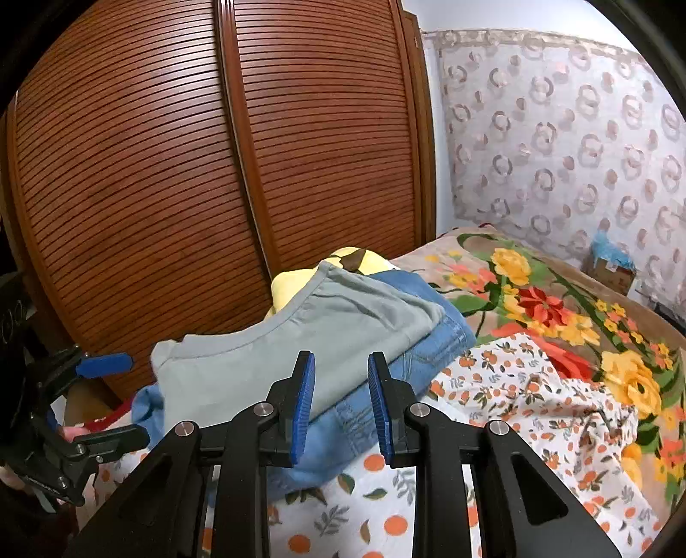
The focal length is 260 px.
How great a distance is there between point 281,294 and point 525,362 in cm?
61.5

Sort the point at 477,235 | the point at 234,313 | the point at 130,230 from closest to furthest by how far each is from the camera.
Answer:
the point at 130,230 < the point at 234,313 < the point at 477,235

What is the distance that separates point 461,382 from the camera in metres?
0.529

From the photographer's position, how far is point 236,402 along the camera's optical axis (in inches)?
6.44

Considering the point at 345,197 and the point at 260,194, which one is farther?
the point at 345,197

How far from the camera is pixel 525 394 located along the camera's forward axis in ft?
1.382

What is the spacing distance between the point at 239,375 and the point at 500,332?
69.1cm

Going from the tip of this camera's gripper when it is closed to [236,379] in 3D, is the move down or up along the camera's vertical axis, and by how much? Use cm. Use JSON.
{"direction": "down", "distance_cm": 2.7}

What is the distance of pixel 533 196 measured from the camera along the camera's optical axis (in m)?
1.300

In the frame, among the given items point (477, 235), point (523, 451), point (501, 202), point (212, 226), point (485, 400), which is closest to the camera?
point (523, 451)

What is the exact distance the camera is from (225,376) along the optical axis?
181mm

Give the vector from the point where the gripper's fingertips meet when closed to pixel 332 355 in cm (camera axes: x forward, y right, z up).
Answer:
(6.6, -0.6, -1.0)

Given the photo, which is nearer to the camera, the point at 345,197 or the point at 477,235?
the point at 345,197

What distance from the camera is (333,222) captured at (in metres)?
0.902

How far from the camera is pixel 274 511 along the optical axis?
0.552ft

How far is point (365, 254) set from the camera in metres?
0.698

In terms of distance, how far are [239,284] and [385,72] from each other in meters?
0.951

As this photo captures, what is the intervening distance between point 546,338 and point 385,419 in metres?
0.767

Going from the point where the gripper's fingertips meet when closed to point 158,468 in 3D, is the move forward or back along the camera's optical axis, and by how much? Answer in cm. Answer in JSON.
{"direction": "back", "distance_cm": 7.8}

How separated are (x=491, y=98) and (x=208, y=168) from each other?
5.692 ft

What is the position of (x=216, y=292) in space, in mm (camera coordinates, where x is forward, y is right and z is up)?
(776, -384, 4)

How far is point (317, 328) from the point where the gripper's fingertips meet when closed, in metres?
0.094

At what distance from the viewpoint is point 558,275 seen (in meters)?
0.796

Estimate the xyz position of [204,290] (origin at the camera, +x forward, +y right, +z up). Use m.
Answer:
(0.749, -0.415, 0.008)

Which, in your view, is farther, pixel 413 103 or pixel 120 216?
pixel 413 103

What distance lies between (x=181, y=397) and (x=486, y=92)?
6.681ft

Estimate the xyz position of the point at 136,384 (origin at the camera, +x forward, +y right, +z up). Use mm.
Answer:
(685, -700, -314)
